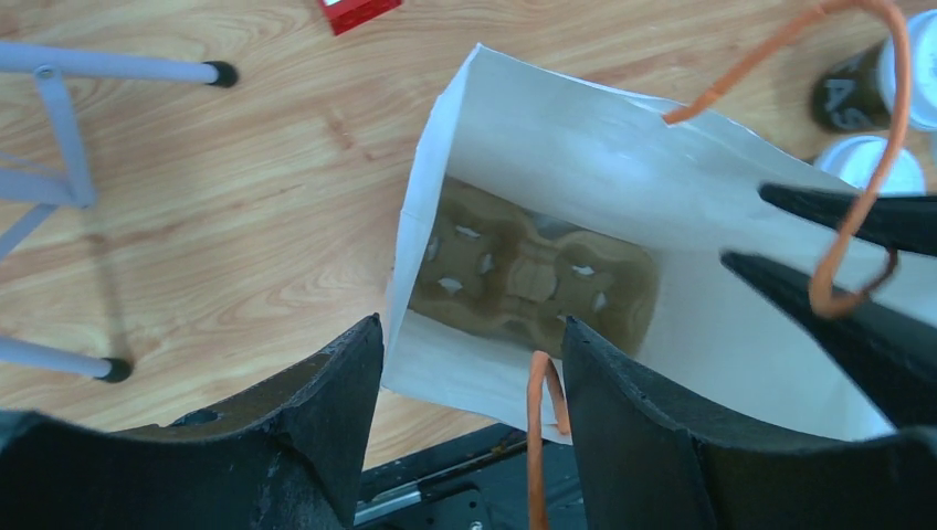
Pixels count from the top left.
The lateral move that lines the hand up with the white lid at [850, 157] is 279 millimeters right.
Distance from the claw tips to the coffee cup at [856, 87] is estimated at 436 millimeters.
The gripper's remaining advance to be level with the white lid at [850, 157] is 208 millimeters.
